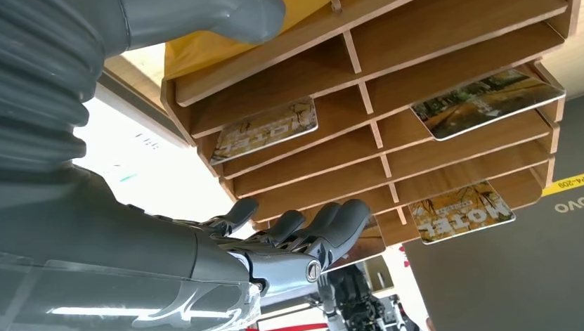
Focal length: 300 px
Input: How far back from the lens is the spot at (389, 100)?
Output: approximately 0.166 metres
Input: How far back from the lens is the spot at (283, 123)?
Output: approximately 0.147 metres
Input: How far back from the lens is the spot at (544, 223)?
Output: approximately 0.277 metres
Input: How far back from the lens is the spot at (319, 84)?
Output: approximately 0.159 metres
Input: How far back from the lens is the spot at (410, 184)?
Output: approximately 0.210 metres
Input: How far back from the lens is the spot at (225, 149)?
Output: approximately 0.146 metres
